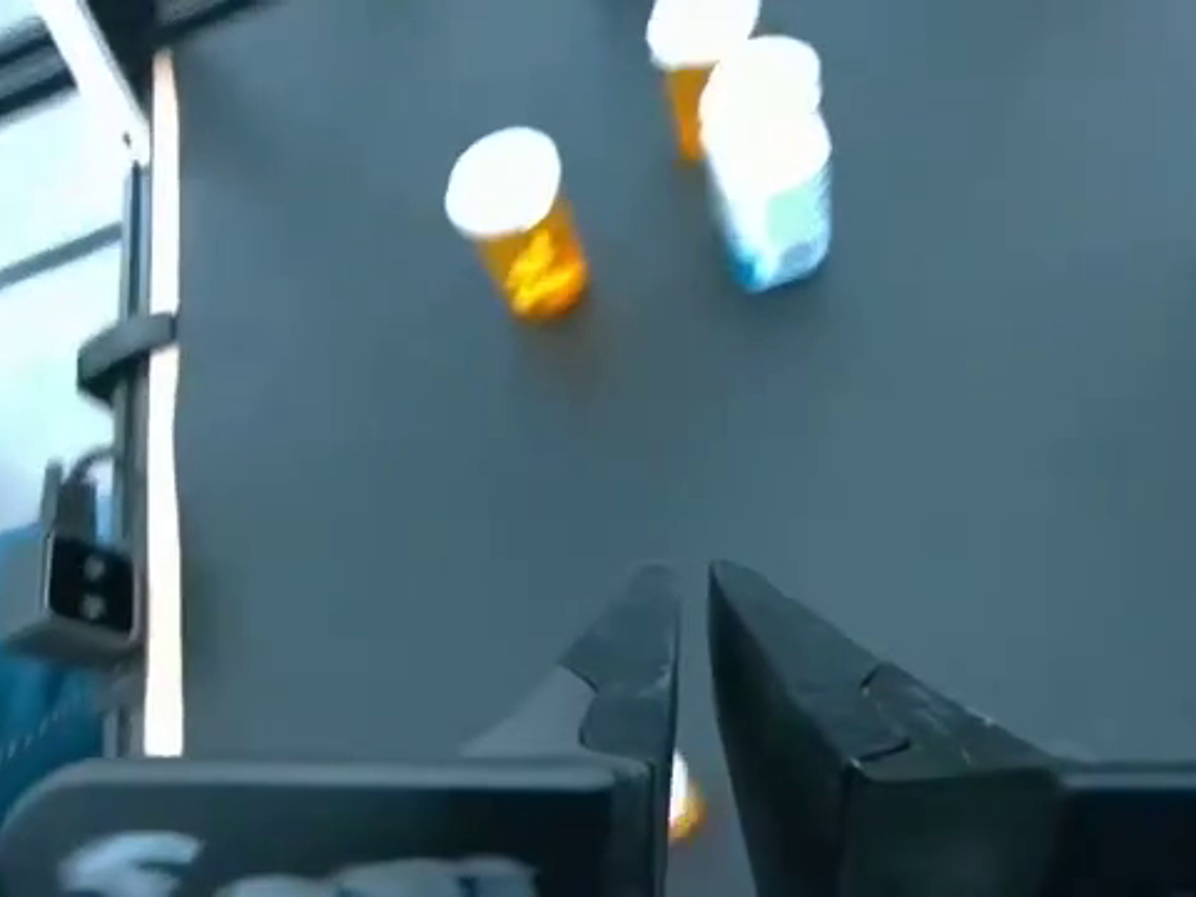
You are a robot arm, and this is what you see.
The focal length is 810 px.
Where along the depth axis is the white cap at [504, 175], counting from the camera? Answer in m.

Close to 0.328 meters.

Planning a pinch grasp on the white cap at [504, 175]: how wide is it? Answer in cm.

It measures about 4.6 centimeters.

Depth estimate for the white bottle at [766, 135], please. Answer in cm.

Around 29.1 centimeters.

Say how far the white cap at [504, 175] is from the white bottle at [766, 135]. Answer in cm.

They're about 10.6 centimeters apart.

